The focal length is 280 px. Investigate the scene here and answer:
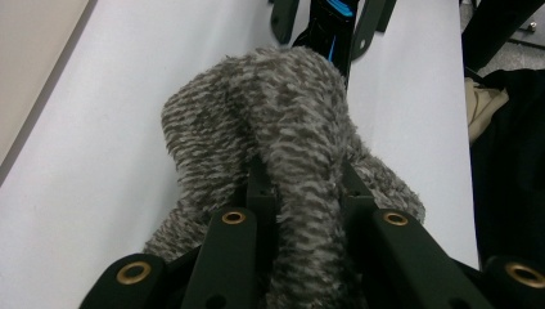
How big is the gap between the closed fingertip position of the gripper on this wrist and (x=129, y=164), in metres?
0.117

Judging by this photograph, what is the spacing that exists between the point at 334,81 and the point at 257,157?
0.034 meters

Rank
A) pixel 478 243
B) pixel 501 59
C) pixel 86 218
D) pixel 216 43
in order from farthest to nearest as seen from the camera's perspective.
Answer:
pixel 501 59, pixel 478 243, pixel 216 43, pixel 86 218

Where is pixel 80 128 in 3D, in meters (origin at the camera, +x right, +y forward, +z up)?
(-0.125, 0.180, 0.017)

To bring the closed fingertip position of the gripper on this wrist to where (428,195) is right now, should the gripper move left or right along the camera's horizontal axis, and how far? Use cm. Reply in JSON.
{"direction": "right", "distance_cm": 9.1}

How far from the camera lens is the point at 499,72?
0.352 metres

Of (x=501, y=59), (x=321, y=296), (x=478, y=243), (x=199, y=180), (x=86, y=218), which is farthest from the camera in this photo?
(x=501, y=59)

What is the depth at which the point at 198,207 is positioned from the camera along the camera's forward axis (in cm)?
9.2

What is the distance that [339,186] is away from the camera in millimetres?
78

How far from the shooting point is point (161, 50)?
0.666ft

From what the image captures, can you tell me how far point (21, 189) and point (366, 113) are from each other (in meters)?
0.224

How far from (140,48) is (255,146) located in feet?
0.526

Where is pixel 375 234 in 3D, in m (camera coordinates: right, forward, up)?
(0.025, 0.066, -0.019)

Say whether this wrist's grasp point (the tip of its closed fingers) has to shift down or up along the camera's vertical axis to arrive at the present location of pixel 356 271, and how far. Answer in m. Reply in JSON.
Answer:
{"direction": "down", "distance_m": 0.022}

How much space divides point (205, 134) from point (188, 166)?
0.040 ft

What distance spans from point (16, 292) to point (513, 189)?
0.353 meters

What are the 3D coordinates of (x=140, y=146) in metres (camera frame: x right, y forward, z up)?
(-0.085, 0.178, 0.006)

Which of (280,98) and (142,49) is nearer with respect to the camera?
(280,98)

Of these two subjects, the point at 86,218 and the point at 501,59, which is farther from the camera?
the point at 501,59

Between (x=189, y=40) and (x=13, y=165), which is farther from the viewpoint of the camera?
(x=189, y=40)

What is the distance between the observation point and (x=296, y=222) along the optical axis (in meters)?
0.071

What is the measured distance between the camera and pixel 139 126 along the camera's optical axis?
0.183 meters

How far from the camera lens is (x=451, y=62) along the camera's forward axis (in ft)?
0.710

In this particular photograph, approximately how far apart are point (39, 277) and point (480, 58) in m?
0.587

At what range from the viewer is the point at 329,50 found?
0.151 metres

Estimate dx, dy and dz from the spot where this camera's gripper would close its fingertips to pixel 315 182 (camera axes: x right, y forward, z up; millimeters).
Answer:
(2, -41, 0)

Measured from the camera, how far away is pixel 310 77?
82 mm
